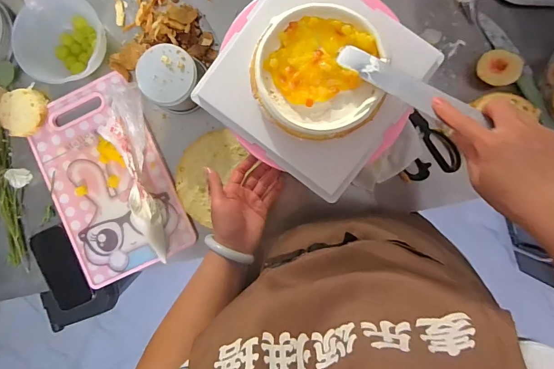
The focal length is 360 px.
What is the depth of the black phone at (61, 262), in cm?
68.6
